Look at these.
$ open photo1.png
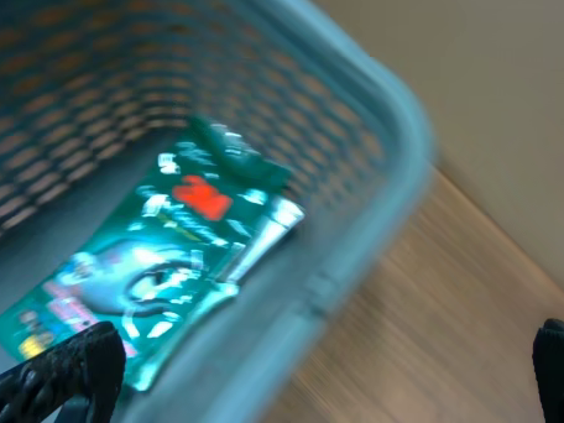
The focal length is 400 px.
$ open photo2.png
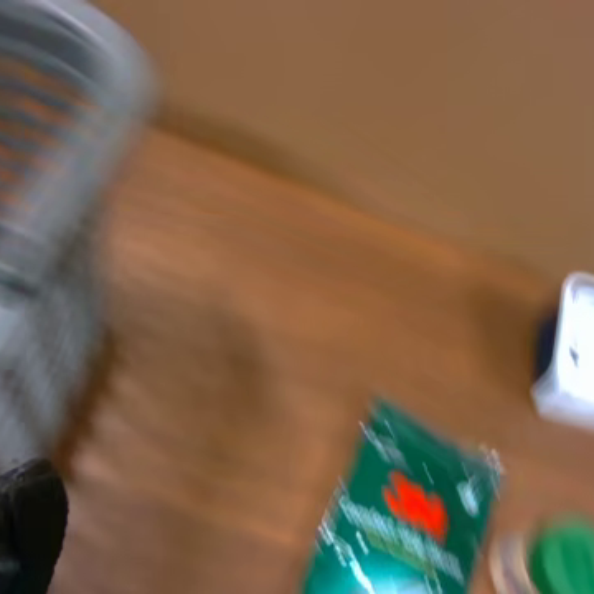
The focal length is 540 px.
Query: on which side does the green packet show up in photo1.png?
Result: left
